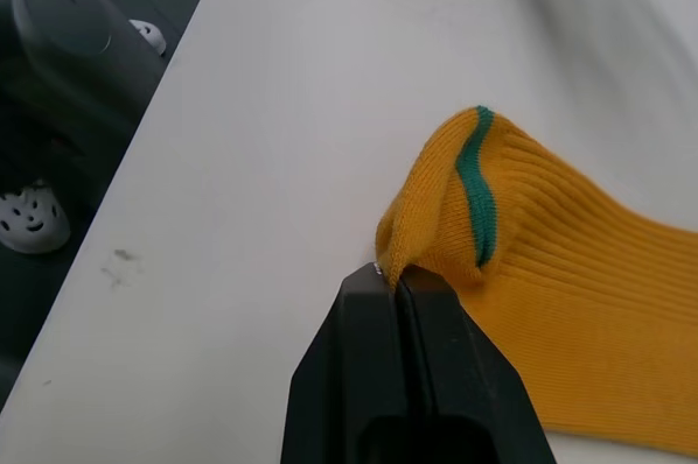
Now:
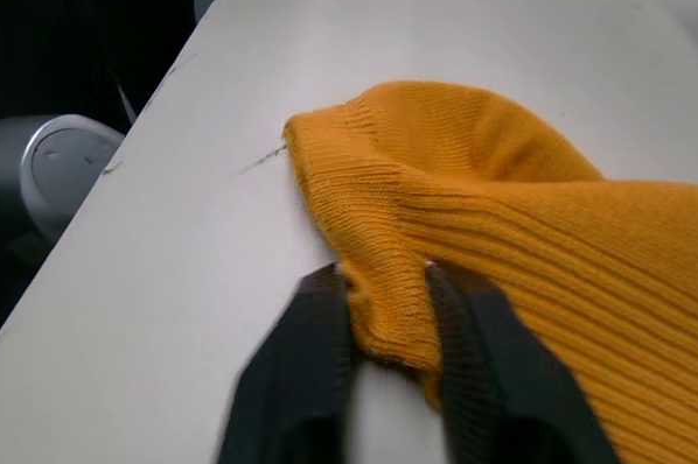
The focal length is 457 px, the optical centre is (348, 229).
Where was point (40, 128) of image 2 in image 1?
out of view
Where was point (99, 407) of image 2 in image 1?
[260, 93]
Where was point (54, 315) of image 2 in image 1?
[213, 42]
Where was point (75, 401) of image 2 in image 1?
[243, 88]
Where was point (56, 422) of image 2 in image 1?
[235, 97]
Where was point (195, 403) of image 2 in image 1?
[318, 99]
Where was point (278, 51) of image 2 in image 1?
out of view
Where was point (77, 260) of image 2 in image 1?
[218, 14]
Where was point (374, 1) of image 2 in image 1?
out of view
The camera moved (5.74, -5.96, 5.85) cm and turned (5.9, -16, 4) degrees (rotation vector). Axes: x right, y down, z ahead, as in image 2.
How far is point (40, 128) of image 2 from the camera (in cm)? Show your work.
Same point in image 1: out of view, so can't triangulate
Depth ≈ 23.5 cm
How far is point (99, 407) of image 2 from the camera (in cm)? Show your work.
Same point in image 1: (260, 93)
Lens distortion: small
With the camera's turn undone = (260, 93) rotated by (-5.9, 16, -4) degrees = (382, 147)
Shift in x = 382 - 99 = 283 px
Pixels from centre = 382 - 348 = 34 px
Depth = (focal length * move right - pixels from centre * move ahead) / shift = (457 * 5.74 - 34 * 5.85) / 283 = (2623.18 - 198.9) / 283 = 2424.28 / 283 = 8.6 cm
